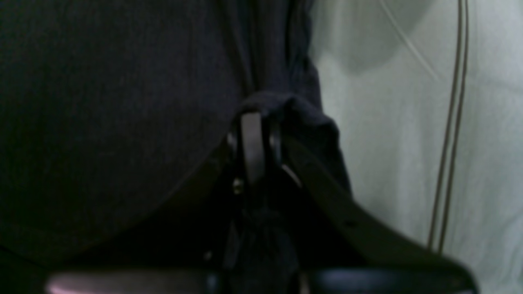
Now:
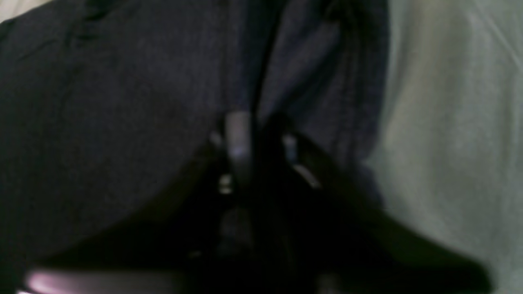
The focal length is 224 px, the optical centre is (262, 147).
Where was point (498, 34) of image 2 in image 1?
out of view
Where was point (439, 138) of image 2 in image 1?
[326, 20]
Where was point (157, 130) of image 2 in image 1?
[164, 23]
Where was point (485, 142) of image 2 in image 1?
[345, 20]
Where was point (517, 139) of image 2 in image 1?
[357, 17]
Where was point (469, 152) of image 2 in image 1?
[338, 25]
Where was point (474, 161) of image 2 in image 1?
[341, 29]
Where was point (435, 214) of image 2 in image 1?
[326, 54]
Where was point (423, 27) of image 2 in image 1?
out of view
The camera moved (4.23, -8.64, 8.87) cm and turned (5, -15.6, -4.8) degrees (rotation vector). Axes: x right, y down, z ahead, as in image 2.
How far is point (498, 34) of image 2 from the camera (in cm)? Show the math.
Match in image 1: out of view, so can't triangulate
Depth: about 9.7 cm
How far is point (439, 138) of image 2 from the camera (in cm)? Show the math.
Match in image 1: (326, 20)
Lens distortion: small
Without the rotation = (326, 20) rotated by (-5, 15.6, 4.8) degrees = (406, 39)
Parallax in y = 39 - 138 = -99 px
Pixels from centre = 39 - 147 = -108 px
Depth = (focal length * move down - pixels from centre * move ahead) / parallax = (224 * (-8.64) - (-108) * 8.87) / (-99) = (-1935.36 - (-957.96)) / (-99) = -977.4 / (-99) = 9.9 cm
